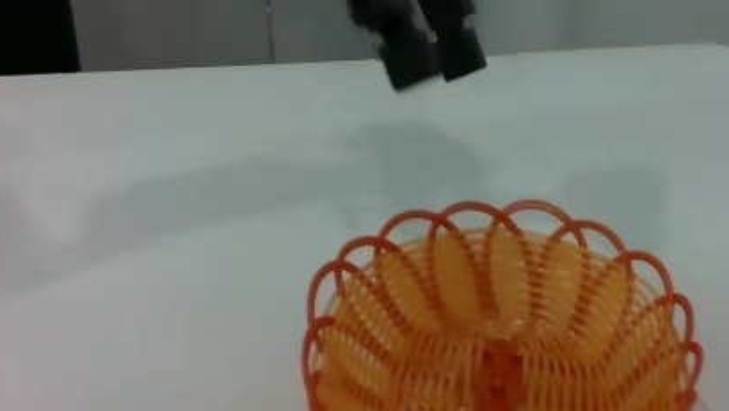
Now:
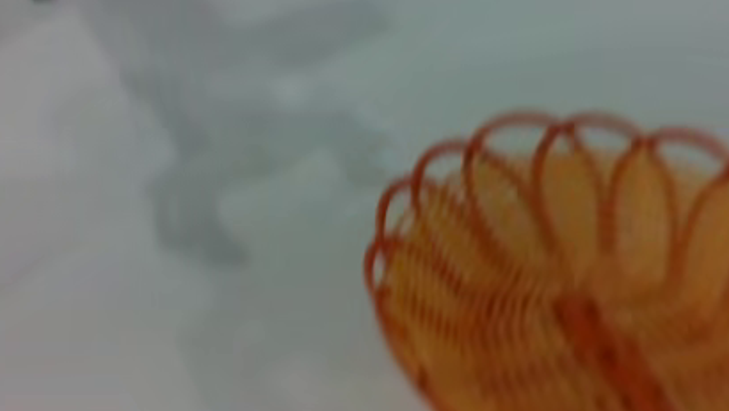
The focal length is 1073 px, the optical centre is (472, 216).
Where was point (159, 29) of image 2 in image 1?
[179, 189]
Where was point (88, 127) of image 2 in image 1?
[89, 282]
